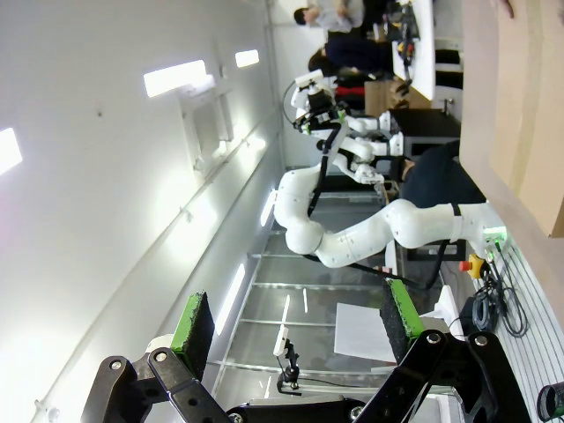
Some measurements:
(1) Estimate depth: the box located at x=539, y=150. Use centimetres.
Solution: 34.2 centimetres
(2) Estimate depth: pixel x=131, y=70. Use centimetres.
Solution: 222.2 centimetres
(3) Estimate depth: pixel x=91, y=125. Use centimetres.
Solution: 188.3 centimetres
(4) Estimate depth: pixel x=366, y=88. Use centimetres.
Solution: 518.3 centimetres
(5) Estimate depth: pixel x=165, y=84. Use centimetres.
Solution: 267.2 centimetres
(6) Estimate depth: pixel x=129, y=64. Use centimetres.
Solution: 219.0 centimetres
